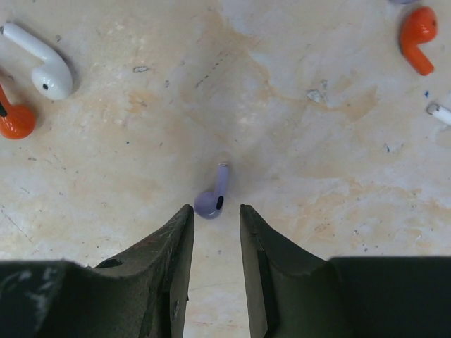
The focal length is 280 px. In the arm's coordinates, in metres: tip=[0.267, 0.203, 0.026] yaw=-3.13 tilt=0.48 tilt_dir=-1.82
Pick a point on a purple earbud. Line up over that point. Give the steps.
Purple earbud: pixel (208, 202)
Where the gripper would land: (217, 204)
Gap right in the image ≈ -0.005 m
Gap up in the image ≈ 0.000 m
Image right, in the arm's axes = (cos(yaw), sin(yaw)) = (cos(-3.13), sin(-3.13)) = (-1.000, -0.012)
Image up, in the arm's axes = (-sin(yaw), cos(yaw)) = (0.012, -1.000)
Move = gap right · image right + gap up · image up = -0.005 · (-1.000, -0.012) + 0.000 · (0.012, -1.000) = (0.005, 0.000) m
New position = tip + move = (0.267, 0.203) + (0.005, 0.000) = (0.272, 0.203) m
Length of the move = √(0.005² + 0.000²) = 0.005 m
Lined up to begin with (within 0.02 m)? 0.005 < 0.02, so yes
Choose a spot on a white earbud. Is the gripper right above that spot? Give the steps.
White earbud: pixel (52, 77)
Where the gripper would land: (217, 204)
Gap right in the image ≈ -0.069 m
Gap up in the image ≈ 0.068 m
Image right, in the arm's axes = (cos(yaw), sin(yaw)) = (cos(-3.13), sin(-3.13)) = (-1.000, -0.012)
Image up, in the arm's axes = (-sin(yaw), cos(yaw)) = (0.012, -1.000)
Move = gap right · image right + gap up · image up = -0.069 · (-1.000, -0.012) + 0.068 · (0.012, -1.000) = (0.070, -0.067) m
New position = tip + move = (0.267, 0.203) + (0.070, -0.067) = (0.337, 0.136) m
Length of the move = √(0.070² + (-0.067)²) = 0.097 m
Lined up (within 0.02 m)? 0.097 ≥ 0.02, so no
